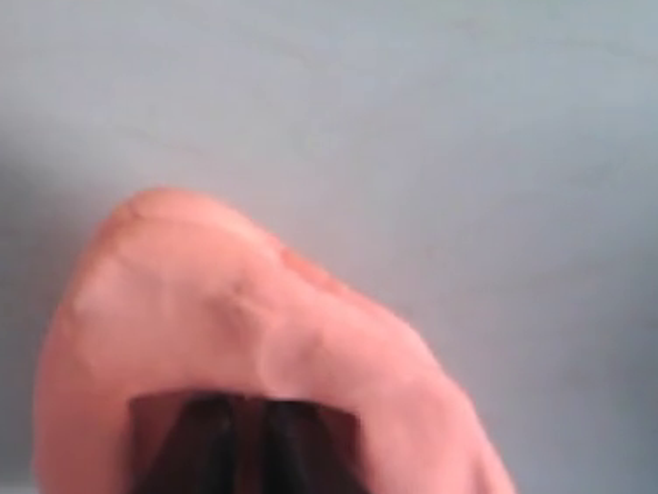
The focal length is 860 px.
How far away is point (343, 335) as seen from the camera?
12.0 cm

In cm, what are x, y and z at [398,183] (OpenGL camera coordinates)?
(1.1, 1.0, -13.4)

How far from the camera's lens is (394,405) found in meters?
0.122

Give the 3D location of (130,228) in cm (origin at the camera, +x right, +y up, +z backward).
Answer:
(-2.8, 0.3, -12.0)

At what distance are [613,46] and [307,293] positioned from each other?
0.190 ft

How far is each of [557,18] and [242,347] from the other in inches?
2.60

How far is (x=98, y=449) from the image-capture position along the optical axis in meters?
0.121

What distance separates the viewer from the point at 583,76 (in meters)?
0.132

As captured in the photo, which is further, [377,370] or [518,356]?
[518,356]

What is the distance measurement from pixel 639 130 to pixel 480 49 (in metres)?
0.027

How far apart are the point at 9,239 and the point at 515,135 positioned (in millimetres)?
80

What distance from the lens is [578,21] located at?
130mm

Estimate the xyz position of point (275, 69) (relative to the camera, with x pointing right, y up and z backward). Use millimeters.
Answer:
(-8, 27, -128)

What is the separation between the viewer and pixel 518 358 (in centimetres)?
14.2

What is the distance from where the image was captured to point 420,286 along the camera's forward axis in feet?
0.452

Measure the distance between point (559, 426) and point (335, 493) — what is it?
0.065 meters

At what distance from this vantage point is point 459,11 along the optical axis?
128mm

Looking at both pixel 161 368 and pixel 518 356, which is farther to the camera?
pixel 518 356

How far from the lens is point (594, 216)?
5.39 inches

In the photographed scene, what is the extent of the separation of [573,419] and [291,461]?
0.065 m
